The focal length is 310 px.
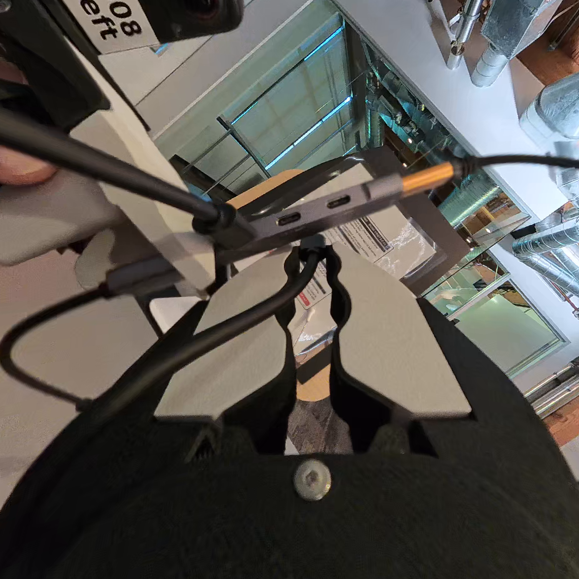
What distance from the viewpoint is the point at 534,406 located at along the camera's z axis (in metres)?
3.857

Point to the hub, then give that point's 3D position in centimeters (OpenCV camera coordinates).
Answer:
(307, 214), at (0.7, -2.7, 10.7)

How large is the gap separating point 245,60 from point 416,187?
3.540m

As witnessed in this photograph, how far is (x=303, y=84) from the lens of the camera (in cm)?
428.2

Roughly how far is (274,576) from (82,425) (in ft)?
0.153

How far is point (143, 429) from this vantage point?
0.219 ft

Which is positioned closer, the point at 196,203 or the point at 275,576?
the point at 275,576

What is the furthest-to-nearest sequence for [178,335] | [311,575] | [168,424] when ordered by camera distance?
1. [178,335]
2. [168,424]
3. [311,575]

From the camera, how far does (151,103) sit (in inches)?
121.29

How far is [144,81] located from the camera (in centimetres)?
295.0

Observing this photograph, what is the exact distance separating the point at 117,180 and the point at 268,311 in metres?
0.047

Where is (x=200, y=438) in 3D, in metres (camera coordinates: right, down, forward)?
(-0.017, 0.028, 0.065)

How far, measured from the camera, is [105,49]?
161mm

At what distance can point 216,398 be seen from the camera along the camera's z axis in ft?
0.232

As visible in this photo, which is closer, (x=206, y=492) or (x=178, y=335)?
(x=206, y=492)

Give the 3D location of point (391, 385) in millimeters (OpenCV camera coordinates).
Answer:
(23, 21, 70)

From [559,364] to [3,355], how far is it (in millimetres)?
4639

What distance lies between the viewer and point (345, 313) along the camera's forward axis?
9.1 centimetres
